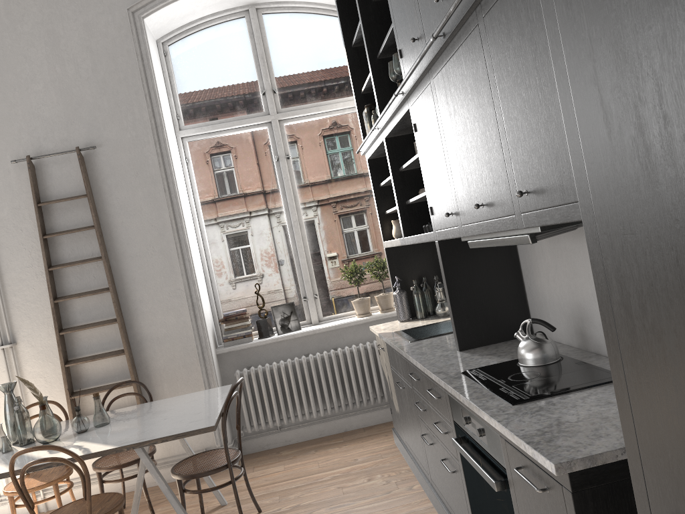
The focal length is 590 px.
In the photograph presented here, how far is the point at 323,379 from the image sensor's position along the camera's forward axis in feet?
16.6

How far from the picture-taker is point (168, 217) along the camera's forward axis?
4843 mm

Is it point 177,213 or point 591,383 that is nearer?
point 591,383

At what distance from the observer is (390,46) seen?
3.61 m

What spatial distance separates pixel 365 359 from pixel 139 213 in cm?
224

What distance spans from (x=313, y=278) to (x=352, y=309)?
0.47 meters

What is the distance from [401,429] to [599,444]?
9.37 feet

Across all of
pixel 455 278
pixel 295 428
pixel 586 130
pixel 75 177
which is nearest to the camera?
pixel 586 130

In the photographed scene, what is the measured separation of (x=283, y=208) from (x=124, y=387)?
80.5 inches

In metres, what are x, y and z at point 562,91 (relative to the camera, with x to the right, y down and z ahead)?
(0.42, -0.33, 1.14)

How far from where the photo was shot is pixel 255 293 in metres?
5.26

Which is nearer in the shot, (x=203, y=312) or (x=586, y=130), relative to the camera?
(x=586, y=130)

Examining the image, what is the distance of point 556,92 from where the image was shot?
61.5 inches

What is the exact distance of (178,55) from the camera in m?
5.35

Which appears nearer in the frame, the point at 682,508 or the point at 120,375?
the point at 682,508

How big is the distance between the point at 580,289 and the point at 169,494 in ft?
8.09

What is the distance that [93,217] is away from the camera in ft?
15.4

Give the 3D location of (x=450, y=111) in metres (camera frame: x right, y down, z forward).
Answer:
(0.44, -0.62, 2.43)

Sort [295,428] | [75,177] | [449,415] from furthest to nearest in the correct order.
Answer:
[295,428] > [75,177] > [449,415]

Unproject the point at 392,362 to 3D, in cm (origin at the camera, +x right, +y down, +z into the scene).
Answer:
(34, 69, 406)

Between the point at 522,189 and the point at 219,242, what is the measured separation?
388 centimetres

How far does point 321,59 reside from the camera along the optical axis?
5471mm

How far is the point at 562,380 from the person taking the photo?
2154mm
